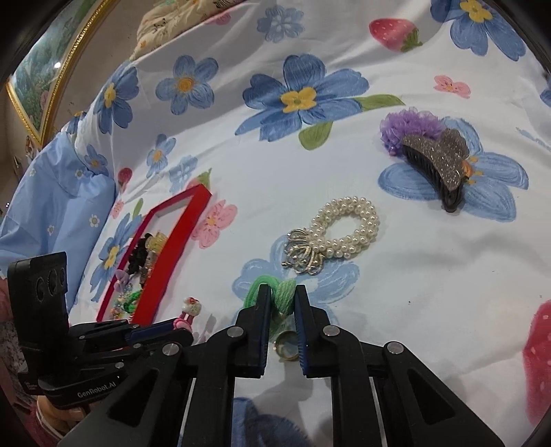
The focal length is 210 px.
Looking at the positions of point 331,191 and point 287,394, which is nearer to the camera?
point 287,394

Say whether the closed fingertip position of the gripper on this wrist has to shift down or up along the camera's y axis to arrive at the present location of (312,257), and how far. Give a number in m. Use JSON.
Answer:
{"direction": "up", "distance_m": 0.019}

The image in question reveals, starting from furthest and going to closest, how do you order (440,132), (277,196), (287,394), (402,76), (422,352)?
(402,76) → (277,196) → (440,132) → (287,394) → (422,352)

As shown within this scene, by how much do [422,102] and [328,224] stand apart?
27.0cm

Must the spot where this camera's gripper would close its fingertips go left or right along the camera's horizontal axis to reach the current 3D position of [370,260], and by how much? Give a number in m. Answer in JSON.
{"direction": "right", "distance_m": 0.066}

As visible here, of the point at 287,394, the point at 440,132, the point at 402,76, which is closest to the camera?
the point at 287,394

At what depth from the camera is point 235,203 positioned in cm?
27.7

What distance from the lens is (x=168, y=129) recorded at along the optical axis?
48.2cm

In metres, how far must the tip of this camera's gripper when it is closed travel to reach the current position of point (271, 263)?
0.063

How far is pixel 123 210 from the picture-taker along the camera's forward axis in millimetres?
555

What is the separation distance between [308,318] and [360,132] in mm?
248

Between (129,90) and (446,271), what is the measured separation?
0.745 metres

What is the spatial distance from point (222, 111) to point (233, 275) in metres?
0.426

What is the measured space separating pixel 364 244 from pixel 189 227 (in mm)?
241

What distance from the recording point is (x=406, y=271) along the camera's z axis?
5.03 inches

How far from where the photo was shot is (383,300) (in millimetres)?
126

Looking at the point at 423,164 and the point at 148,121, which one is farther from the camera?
the point at 148,121

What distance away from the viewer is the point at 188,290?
22.3 centimetres

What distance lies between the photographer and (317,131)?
27.5 centimetres

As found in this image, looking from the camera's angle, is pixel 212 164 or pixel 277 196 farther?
pixel 212 164

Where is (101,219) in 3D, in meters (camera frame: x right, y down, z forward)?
(-0.672, -0.062, 0.587)

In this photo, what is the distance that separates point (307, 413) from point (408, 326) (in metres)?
0.084

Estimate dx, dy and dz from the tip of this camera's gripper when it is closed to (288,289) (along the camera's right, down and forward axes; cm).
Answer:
(0.4, -0.7, -1.4)

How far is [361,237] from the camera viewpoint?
0.155 meters

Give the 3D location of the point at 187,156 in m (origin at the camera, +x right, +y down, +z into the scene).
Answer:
(-0.227, -0.196, 0.463)

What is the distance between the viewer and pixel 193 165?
1.416 feet

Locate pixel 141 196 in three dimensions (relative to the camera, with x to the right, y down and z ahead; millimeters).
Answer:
(-411, -116, 525)
